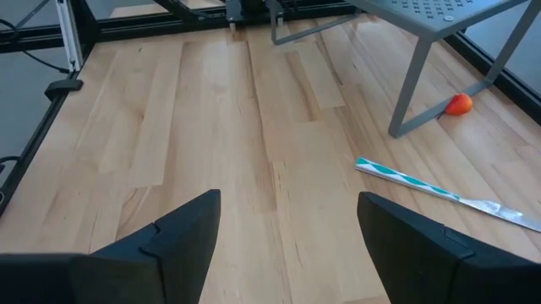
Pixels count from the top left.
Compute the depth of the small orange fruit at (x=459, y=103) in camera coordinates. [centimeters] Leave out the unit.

39.1

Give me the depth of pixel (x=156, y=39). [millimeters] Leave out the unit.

604

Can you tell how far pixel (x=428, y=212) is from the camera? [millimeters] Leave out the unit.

308

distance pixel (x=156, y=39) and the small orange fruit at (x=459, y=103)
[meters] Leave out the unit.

0.593

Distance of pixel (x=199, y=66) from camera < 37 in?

Yes.

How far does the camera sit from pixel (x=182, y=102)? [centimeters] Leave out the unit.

45.6

